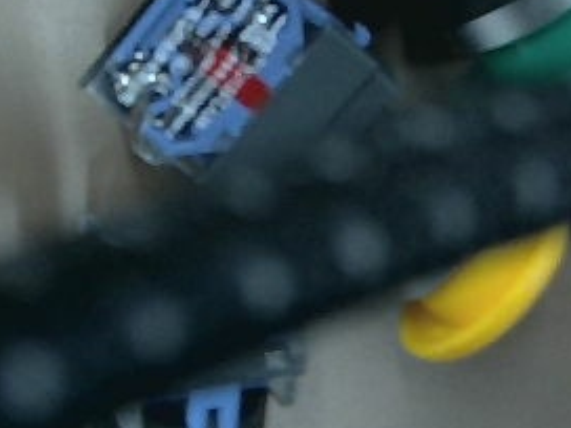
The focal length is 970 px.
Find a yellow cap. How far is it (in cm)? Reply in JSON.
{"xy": [492, 292], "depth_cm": 15.0}
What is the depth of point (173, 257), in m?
0.14
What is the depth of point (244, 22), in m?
0.15
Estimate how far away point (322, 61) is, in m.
0.15
